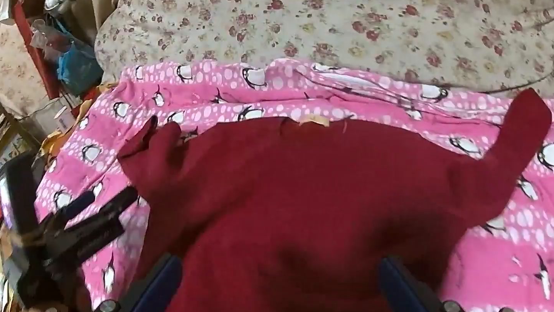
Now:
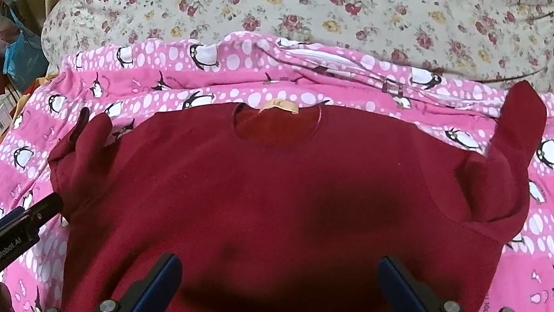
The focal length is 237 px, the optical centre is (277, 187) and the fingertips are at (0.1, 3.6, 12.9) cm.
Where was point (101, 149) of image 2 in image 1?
[172, 149]
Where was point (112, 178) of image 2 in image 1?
[183, 173]
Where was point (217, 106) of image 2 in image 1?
[267, 119]
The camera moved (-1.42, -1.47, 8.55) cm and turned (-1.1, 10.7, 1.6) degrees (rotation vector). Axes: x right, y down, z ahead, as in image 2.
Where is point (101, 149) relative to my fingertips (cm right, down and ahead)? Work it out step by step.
Match in image 1: (172, 149)
Lens distortion: too large to triangulate
Estimated depth ≈ 23.0 cm
Right of the camera ≈ -21.8 cm
Down from the camera ≈ -4.8 cm
Offset = (right, down, depth) - fingertips = (-21.8, -4.8, 23.0) - (0.1, 3.6, 12.9) = (-21.9, -8.4, 10.1) cm
Between the fingers? no
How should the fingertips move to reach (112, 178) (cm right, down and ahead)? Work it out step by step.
Match in image 1: (183, 173)
Lens distortion: too large to triangulate
Estimated depth ≈ 21.0 cm
Right of the camera ≈ -17.8 cm
Down from the camera ≈ -1.0 cm
Offset = (right, down, depth) - fingertips = (-17.8, -1.0, 21.0) - (0.1, 3.6, 12.9) = (-17.9, -4.6, 8.1) cm
Between the fingers? no
